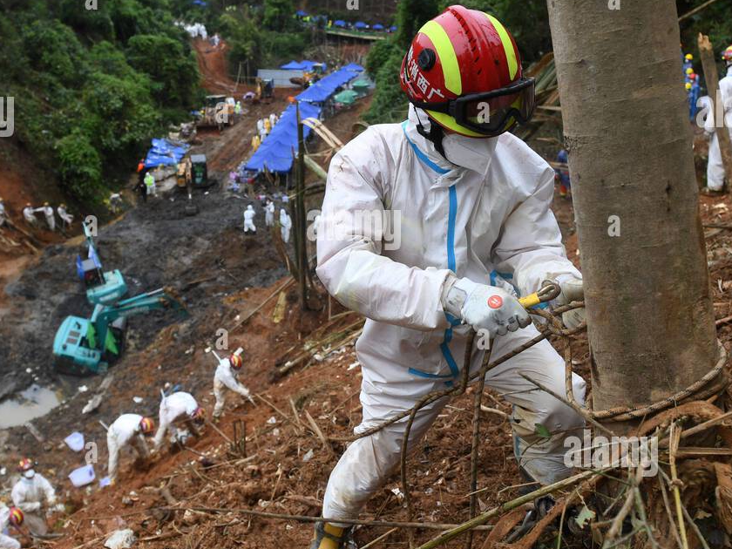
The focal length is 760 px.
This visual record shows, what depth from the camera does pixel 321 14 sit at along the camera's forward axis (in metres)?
51.2

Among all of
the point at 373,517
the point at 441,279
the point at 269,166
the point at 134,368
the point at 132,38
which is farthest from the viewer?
the point at 132,38

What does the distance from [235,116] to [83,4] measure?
7550mm

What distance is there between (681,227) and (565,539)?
3.35 feet

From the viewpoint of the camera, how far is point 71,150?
22.2m

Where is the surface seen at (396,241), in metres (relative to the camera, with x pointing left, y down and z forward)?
(-0.11, -0.12, 2.75)

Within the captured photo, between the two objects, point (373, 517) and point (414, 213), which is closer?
point (414, 213)

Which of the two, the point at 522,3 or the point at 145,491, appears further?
the point at 522,3

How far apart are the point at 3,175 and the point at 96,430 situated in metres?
12.6

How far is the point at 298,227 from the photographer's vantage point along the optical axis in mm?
8398

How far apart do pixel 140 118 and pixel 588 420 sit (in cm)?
2648

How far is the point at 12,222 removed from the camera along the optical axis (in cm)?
1908

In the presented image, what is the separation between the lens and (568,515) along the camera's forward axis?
7.66ft

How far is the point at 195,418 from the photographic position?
325 inches

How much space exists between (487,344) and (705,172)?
32.0 feet

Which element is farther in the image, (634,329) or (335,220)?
(335,220)

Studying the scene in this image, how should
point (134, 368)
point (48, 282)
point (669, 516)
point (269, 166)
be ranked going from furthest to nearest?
point (269, 166), point (48, 282), point (134, 368), point (669, 516)

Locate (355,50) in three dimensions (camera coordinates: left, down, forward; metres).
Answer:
(0.67, -13.63, 45.96)

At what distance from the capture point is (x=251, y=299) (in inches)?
504

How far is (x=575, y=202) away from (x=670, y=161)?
26cm

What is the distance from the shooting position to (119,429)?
8.06 meters

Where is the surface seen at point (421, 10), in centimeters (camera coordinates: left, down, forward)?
(-187, -891, 2550)

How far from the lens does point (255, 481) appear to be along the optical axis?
4.24m
